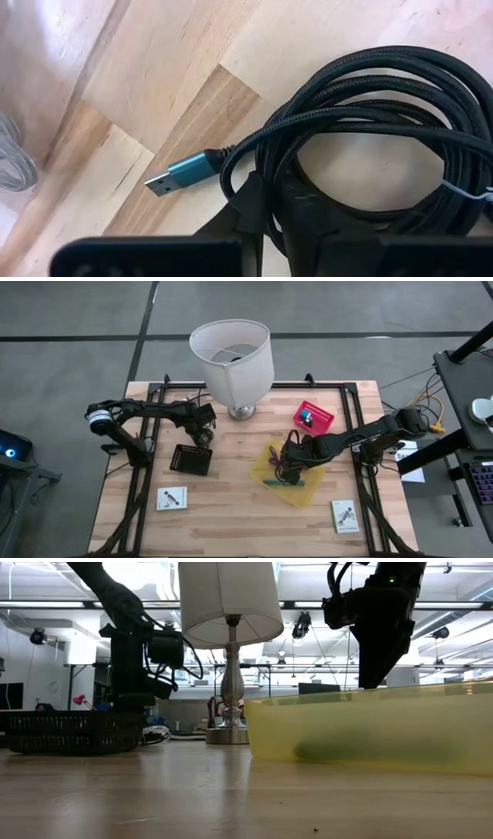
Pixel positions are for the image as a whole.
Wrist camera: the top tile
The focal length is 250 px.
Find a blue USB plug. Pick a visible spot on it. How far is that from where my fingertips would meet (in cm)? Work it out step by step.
Where the fingertips would meet: pixel (272, 184), depth ≈ 11.0 cm
Blue USB plug: pixel (181, 175), depth ≈ 10.8 cm
Forward = object depth - fingertip depth = 10.8 - 11.0 = -0.2 cm
Right of the fingertips ≈ -3.9 cm
Down from the fingertips ≈ -0.4 cm
Total distance = sqrt(forward^2 + right^2 + down^2) = sqrt((-0.2)^2 + (-3.9)^2 + (-0.4)^2) = 3.9 cm
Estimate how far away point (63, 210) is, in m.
0.127
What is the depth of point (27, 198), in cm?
12.8
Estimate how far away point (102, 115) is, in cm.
11.0
